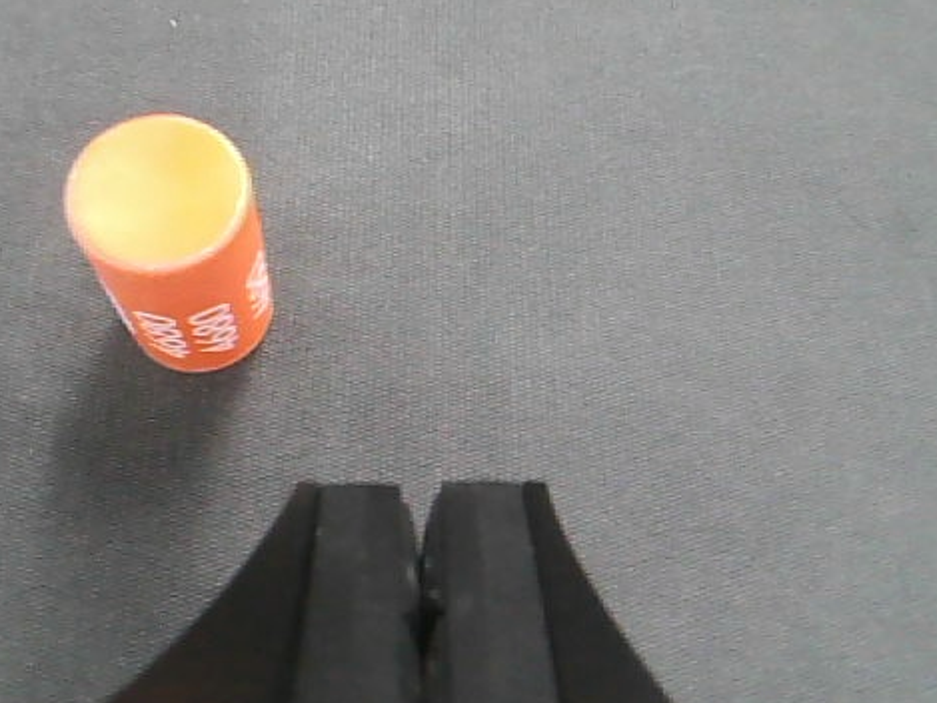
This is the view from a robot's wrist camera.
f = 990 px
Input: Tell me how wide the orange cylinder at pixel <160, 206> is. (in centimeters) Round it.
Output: About 4 cm
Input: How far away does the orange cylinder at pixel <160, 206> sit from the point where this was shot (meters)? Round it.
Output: About 0.25 m
